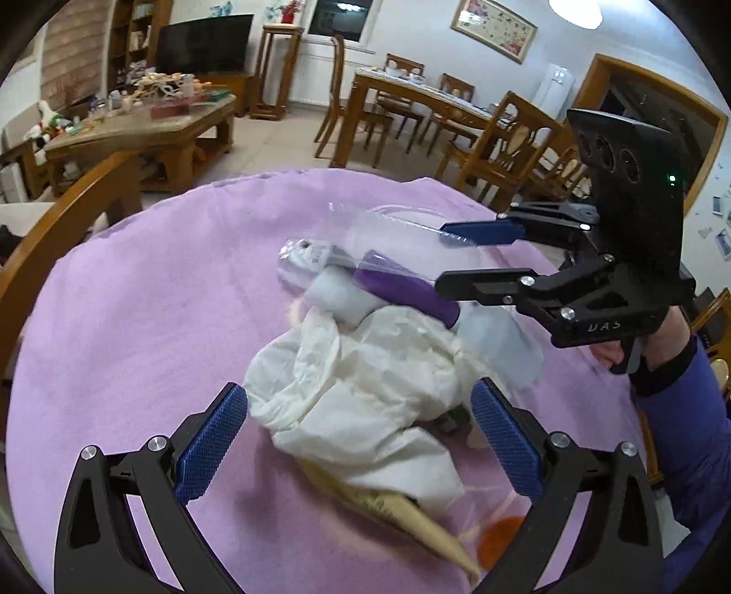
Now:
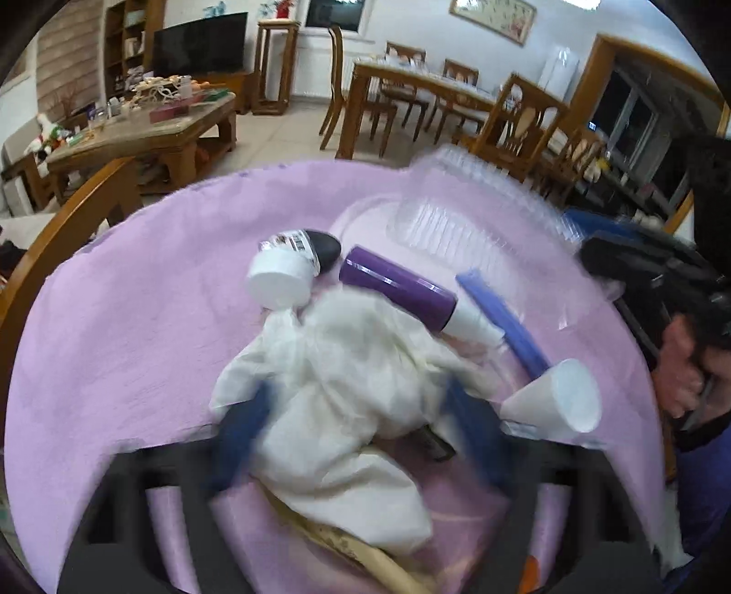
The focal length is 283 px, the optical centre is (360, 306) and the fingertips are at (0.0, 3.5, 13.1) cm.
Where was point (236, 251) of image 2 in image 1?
[262, 245]
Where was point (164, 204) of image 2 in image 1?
[187, 197]
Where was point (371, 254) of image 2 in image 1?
[386, 258]
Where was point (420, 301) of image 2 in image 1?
[433, 304]
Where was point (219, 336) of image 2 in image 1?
[250, 322]
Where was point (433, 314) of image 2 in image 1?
[443, 315]
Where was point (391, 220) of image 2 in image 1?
[401, 228]
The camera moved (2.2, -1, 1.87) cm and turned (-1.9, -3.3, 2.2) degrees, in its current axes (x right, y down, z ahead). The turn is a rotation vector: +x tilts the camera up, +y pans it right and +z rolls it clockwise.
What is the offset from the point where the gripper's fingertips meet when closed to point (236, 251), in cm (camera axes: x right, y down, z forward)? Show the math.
Match in image 1: (262, 245)
Lens distortion: too large to triangulate
Depth ≈ 17.3 cm
Right of the camera ≈ -8.2 cm
Down from the camera ≈ -3.7 cm
From the fingertips = (right, down, depth) − fingertips = (-8.2, -3.7, 17.3) − (0.0, 3.5, 13.1) = (-8.2, -7.2, 4.2) cm
Between the fingers? no
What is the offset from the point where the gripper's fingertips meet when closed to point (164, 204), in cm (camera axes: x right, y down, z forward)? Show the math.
Match in image 1: (187, 197)
Lens distortion: too large to triangulate
Depth ≈ 17.5 cm
Right of the camera ≈ -15.6 cm
Down from the camera ≈ -8.1 cm
From the fingertips = (right, down, depth) − fingertips = (-15.6, -8.1, 17.5) − (0.0, 3.5, 13.1) = (-15.6, -11.6, 4.4) cm
Between the fingers? no
